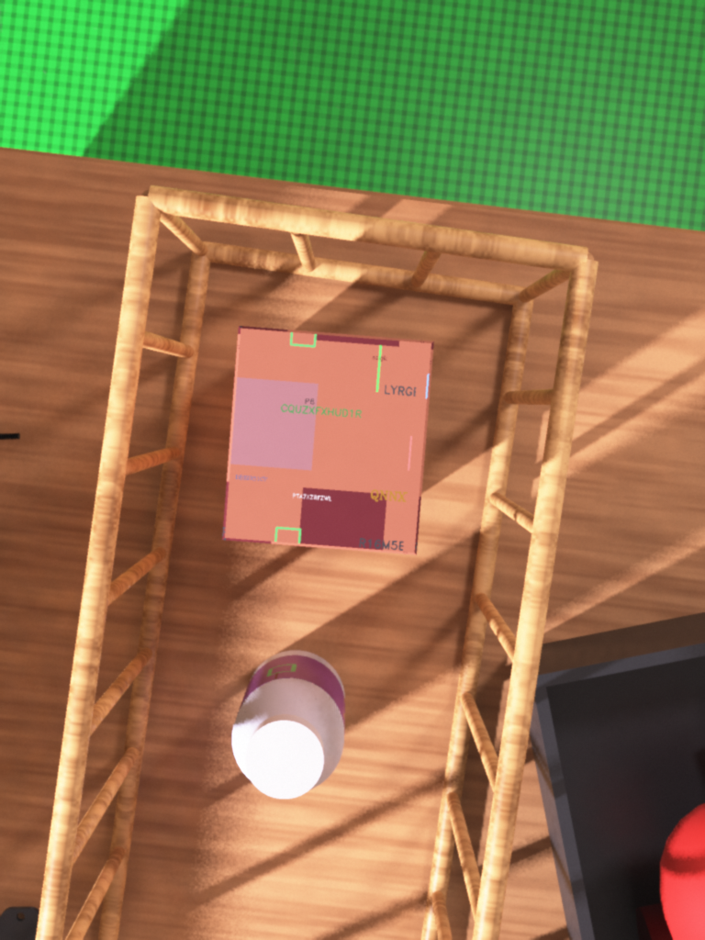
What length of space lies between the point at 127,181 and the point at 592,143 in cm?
91.4

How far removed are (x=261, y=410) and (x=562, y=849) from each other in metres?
0.272

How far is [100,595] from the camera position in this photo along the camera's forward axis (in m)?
0.556

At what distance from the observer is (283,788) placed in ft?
2.088

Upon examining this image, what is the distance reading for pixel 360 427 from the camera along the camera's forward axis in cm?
53.4

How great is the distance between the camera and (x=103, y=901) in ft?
2.499

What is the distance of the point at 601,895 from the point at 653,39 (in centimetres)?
103.0

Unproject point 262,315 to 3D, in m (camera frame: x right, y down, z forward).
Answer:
(-0.041, -0.070, 0.757)

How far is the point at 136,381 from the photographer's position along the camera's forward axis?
55.5 centimetres

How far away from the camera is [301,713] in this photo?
2.149 ft

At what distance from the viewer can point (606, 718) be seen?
0.761 m

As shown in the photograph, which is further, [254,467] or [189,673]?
[189,673]

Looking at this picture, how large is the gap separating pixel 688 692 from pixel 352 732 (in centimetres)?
15.4

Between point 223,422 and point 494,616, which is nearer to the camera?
point 494,616

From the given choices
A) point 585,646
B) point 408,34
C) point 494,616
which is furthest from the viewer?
point 408,34

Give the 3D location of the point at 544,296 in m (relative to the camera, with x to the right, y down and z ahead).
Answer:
(0.087, -0.078, 0.756)

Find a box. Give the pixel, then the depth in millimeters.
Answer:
(328,440), 534 millimeters

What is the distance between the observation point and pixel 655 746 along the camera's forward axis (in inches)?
30.00
